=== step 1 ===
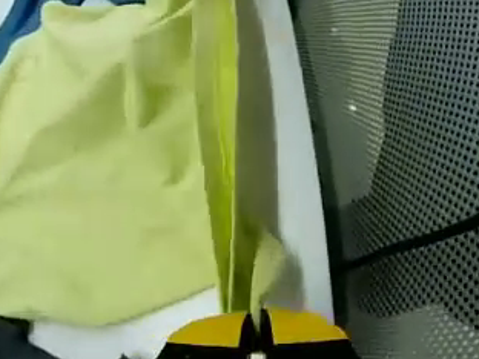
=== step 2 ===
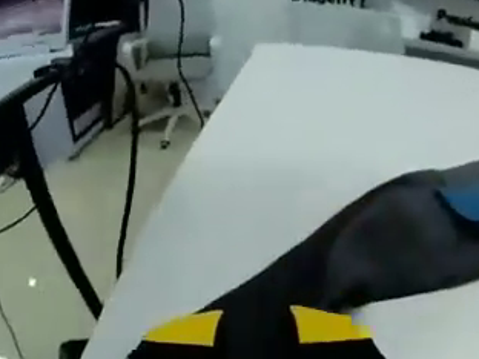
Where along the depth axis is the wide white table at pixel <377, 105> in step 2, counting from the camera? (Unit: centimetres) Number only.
50.0
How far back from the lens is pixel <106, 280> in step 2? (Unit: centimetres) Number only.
116.7
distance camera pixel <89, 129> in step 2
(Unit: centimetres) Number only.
205.1
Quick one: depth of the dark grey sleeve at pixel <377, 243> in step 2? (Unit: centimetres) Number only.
21.7
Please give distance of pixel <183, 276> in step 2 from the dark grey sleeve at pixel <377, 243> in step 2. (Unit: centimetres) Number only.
13.8
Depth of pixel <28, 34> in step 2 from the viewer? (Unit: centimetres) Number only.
23.0
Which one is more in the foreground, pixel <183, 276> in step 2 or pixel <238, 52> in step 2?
pixel <183, 276> in step 2
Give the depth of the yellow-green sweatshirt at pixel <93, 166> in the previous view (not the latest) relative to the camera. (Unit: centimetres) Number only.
19.9
